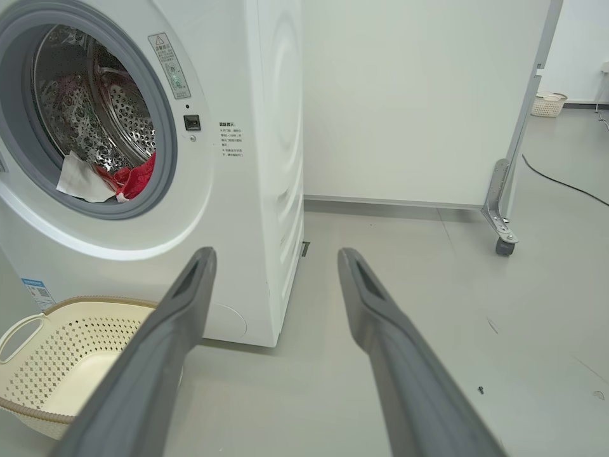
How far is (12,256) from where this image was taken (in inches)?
21.52

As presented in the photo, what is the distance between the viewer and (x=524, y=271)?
2.635 feet

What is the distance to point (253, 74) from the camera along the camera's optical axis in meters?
0.378

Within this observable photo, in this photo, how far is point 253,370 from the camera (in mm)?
549

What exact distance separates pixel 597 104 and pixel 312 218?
2.392 meters

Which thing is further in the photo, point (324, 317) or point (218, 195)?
point (324, 317)

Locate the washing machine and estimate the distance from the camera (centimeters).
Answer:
(252, 191), 43.1 centimeters

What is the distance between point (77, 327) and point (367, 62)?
92.1 cm

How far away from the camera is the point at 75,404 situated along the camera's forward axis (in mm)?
473

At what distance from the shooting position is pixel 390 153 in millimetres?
949

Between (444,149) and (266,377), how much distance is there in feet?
2.527

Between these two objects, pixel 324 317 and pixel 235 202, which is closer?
pixel 235 202

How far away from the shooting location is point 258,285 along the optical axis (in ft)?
1.660

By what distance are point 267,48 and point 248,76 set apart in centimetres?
8.1

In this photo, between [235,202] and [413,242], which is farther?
[413,242]

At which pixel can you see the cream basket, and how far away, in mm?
(61, 362), 513 mm

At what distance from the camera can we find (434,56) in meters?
0.839

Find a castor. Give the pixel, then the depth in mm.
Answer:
(502, 244), 853 mm

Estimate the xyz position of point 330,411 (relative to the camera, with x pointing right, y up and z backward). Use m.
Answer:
(0.042, -0.292, -0.481)

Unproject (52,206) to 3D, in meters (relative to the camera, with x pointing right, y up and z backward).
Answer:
(-0.451, 0.042, -0.506)
